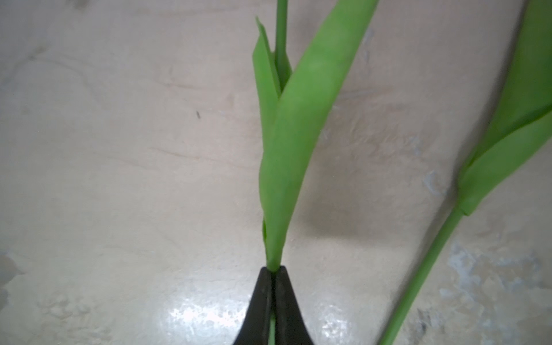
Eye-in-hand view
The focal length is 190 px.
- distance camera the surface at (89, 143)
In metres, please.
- I'd estimate 0.149 metres.
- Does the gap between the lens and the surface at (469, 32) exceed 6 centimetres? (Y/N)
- Y.
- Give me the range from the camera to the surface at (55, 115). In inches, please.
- 6.1 inches or so.
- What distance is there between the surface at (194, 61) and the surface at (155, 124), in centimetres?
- Best guess: 5.0 centimetres.
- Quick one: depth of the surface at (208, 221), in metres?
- Looks like 0.134 metres.
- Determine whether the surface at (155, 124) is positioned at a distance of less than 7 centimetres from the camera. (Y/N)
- N.
